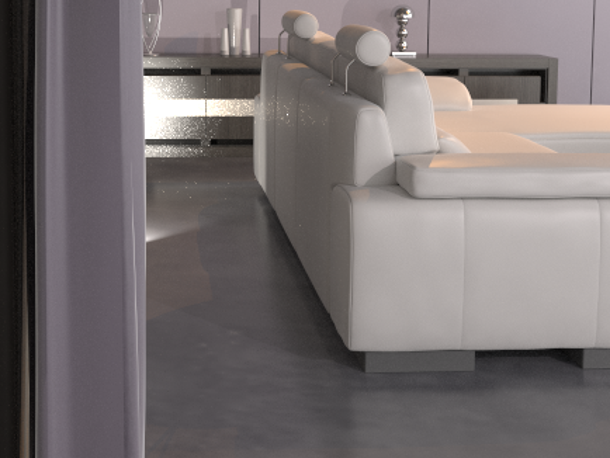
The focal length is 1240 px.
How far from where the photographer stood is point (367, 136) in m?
3.25

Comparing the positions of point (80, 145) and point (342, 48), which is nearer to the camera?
point (80, 145)

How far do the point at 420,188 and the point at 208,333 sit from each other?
0.80 metres

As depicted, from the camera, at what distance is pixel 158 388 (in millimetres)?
3068

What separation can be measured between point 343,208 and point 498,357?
60cm

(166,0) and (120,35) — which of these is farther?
(166,0)

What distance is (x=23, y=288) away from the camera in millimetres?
2040

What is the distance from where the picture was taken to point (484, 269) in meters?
3.16

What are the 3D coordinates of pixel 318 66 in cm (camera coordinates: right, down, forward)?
(5, -59, 452)

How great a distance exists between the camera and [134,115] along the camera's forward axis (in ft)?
5.42

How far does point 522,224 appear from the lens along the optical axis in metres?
3.15

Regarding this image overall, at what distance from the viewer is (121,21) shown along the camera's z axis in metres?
1.55

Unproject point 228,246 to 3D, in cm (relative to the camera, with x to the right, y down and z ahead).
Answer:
(-29, 6, 464)

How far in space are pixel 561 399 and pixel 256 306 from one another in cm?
109

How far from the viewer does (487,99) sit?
698 centimetres

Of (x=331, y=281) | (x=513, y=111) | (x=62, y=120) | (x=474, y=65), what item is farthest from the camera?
(x=474, y=65)

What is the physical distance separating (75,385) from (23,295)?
0.54m

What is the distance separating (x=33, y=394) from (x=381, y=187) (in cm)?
144

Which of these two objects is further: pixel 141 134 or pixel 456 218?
pixel 456 218

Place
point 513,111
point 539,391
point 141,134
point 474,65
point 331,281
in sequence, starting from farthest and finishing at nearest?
1. point 474,65
2. point 513,111
3. point 331,281
4. point 539,391
5. point 141,134

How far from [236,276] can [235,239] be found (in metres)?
0.58

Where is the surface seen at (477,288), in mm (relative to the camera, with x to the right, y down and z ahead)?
(431, 147, 3169)

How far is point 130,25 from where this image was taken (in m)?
1.63
